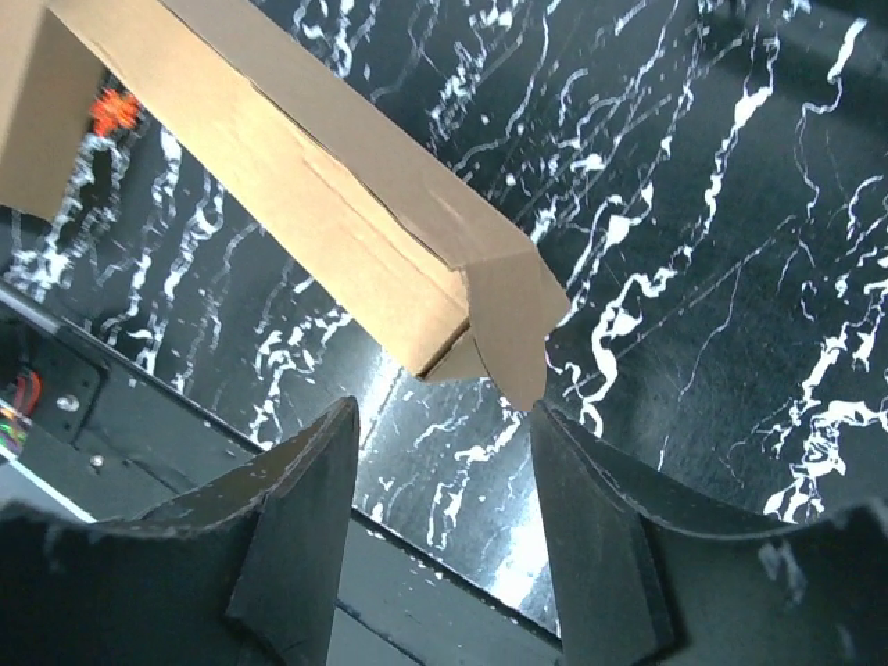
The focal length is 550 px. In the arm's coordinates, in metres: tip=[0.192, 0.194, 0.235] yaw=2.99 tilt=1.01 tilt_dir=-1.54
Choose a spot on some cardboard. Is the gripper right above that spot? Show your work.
Cardboard: at (433, 271)
Going straight down, the gripper lands at: (539, 403)
Gap right in the image ≈ -0.012 m
Gap up in the image ≈ 0.047 m
Image right, in the arm's axes = (cos(yaw), sin(yaw)) = (cos(2.99), sin(2.99)) = (-0.989, 0.151)
Image up, in the arm's axes = (-sin(yaw), cos(yaw)) = (-0.151, -0.989)
Move = gap right · image right + gap up · image up = -0.012 · (-0.989, 0.151) + 0.047 · (-0.151, -0.989) = (0.005, -0.048) m
New position = tip + move = (0.192, 0.194) + (0.005, -0.048) = (0.197, 0.146) m
Distance to move = √(0.005² + (-0.048)²) = 0.048 m
Lined up (within 0.02 m)? 0.048 ≥ 0.02, so no
